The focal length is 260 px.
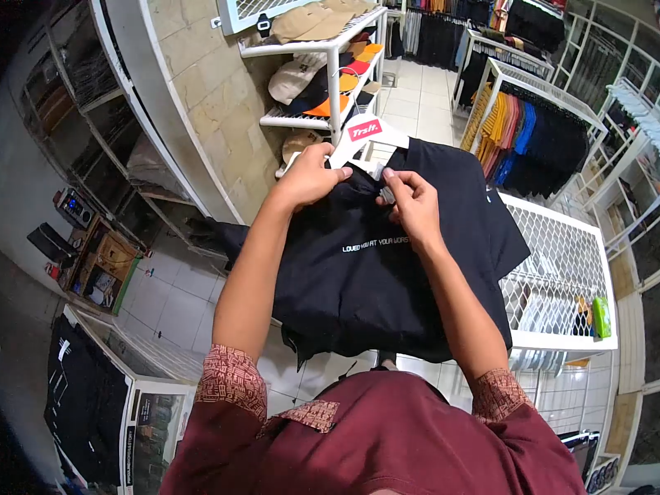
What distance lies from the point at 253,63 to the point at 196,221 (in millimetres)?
803

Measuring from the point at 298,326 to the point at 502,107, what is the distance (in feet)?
5.525

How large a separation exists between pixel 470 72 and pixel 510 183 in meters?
1.381

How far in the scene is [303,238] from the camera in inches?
18.83

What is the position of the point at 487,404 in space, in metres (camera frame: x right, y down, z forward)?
(0.212, 0.222, 0.253)

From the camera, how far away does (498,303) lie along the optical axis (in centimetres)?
40.8

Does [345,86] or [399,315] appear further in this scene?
[345,86]

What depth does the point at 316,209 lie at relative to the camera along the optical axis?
1.511 ft

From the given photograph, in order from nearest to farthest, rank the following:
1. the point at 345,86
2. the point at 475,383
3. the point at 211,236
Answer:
the point at 475,383 → the point at 345,86 → the point at 211,236

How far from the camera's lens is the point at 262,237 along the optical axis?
12.10 inches

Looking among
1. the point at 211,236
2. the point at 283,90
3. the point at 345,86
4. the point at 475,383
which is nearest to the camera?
the point at 475,383

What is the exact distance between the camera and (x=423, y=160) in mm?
391

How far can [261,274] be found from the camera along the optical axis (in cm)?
32.2

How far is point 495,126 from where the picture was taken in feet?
4.071

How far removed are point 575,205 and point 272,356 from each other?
3292 mm

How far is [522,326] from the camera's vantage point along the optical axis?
0.393m

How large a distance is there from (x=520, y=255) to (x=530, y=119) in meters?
1.416

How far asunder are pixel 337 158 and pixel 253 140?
0.530m

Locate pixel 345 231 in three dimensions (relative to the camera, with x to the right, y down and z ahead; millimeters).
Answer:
(28, -29, 450)

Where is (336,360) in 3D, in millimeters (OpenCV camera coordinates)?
(26, 652, 1362)

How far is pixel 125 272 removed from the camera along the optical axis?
157.8cm

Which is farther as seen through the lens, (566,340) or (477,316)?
(566,340)

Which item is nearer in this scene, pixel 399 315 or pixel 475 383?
pixel 475 383
